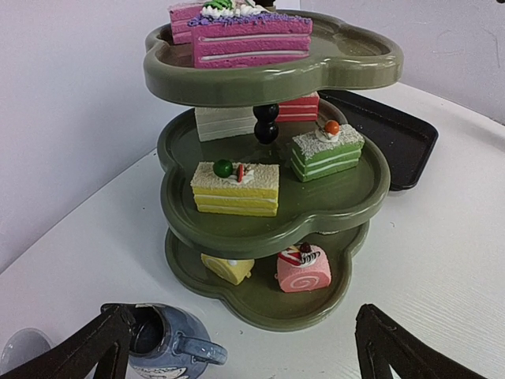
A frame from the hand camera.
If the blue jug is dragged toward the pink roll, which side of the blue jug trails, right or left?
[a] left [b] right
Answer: a
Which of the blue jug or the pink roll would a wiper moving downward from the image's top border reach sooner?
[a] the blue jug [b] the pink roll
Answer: b
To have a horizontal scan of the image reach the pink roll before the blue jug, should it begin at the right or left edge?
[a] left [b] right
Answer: b
